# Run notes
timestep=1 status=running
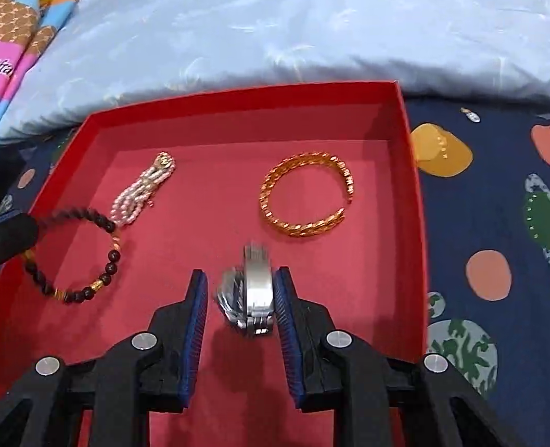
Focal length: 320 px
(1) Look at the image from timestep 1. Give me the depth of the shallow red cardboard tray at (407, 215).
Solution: 5.8 inches
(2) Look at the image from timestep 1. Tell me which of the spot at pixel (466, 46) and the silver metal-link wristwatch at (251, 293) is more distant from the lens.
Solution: The spot at pixel (466, 46)
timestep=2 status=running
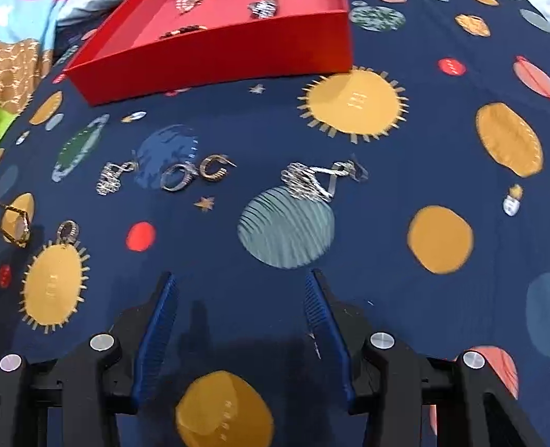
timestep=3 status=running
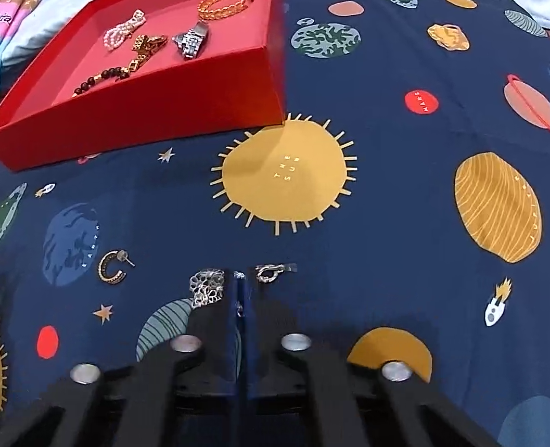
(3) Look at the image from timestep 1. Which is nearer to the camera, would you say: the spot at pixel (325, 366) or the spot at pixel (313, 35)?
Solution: The spot at pixel (325, 366)
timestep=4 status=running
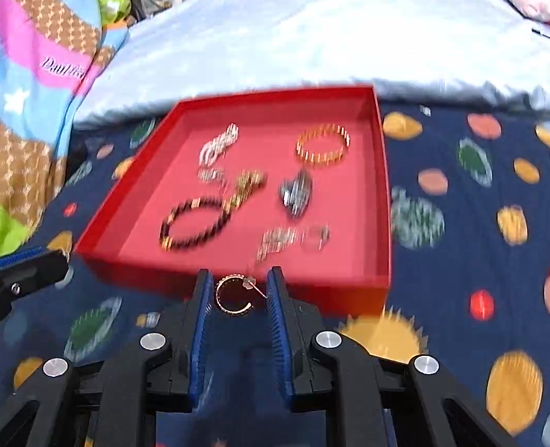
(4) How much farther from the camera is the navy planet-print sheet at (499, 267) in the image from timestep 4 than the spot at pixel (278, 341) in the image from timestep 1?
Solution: 2.0 inches
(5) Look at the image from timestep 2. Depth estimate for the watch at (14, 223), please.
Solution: 8.4 inches
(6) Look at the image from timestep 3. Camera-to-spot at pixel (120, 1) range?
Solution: 11.2 inches
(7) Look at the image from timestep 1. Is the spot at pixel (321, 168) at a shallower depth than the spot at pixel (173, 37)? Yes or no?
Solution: Yes
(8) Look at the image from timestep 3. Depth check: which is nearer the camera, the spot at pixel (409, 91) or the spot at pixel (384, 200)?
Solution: The spot at pixel (384, 200)
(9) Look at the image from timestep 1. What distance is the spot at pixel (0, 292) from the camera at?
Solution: 6.0 inches
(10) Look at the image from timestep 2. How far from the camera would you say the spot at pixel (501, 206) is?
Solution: 5.7 inches
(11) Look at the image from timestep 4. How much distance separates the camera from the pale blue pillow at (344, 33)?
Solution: 18.7 inches
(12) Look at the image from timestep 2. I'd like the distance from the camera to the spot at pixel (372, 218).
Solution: 6.2 inches
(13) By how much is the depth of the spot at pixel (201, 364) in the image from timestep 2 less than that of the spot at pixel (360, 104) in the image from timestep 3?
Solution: 1.0 inches
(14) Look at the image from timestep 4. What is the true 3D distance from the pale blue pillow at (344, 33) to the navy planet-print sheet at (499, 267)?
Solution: 17.7 inches
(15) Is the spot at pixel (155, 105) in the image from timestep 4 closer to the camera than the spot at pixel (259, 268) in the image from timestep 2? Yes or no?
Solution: No
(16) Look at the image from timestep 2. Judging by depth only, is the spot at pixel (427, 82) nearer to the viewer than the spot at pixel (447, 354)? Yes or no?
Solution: No
